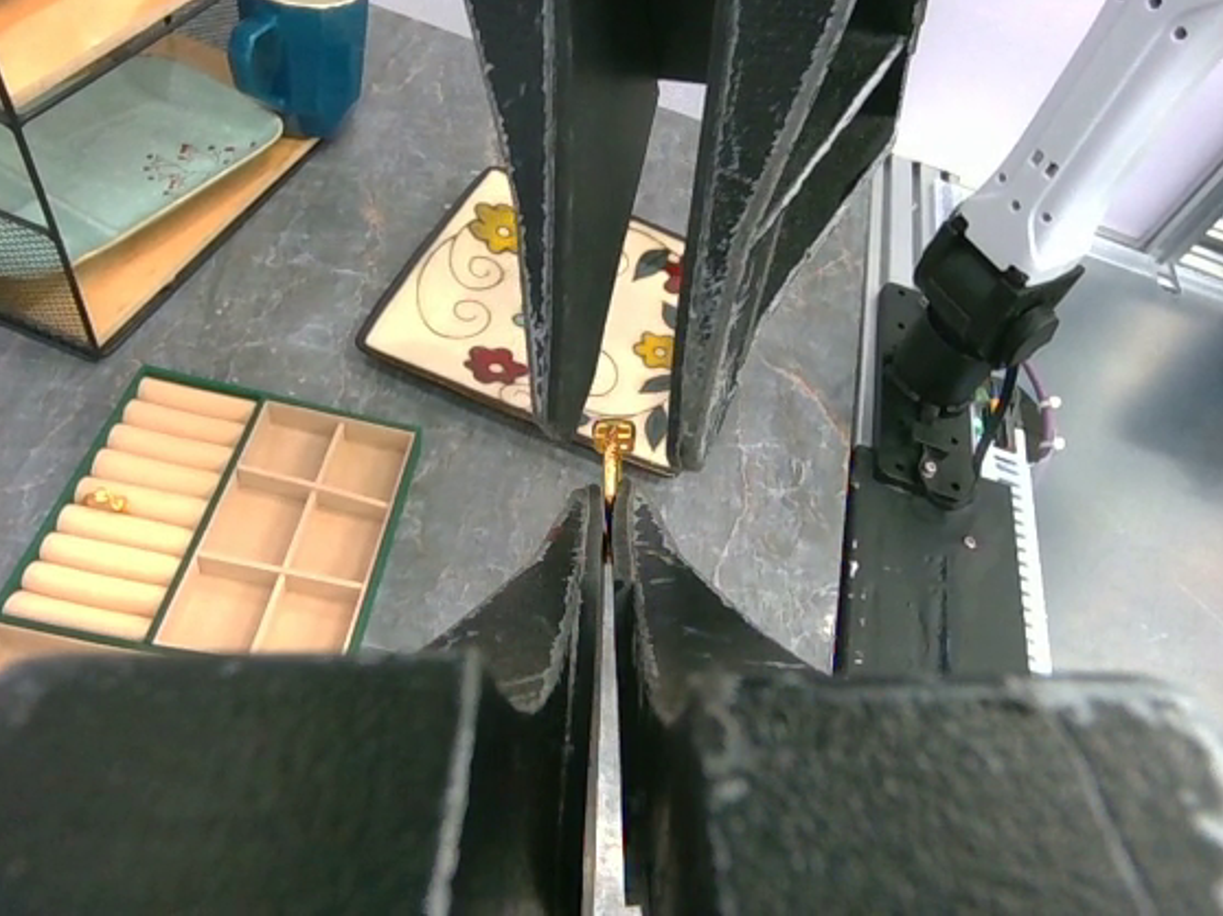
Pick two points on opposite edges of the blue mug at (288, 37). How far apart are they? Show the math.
Physical span ≈ 8.6 cm
Edge pixels: (234, 32), (364, 45)
Span in the image = sqrt((364 - 234)^2 + (45 - 32)^2) = 131 px
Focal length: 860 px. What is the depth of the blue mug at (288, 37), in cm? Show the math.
Depth = focal length * physical span / span in the image = 860 * 8.6 / 131 = 56.5 cm
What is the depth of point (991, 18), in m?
0.73
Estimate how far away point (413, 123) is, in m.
0.69
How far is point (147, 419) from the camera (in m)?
0.45
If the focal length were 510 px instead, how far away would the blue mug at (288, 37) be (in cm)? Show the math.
Depth = focal length * physical span / span in the image = 510 * 8.6 / 131 = 33.5 cm
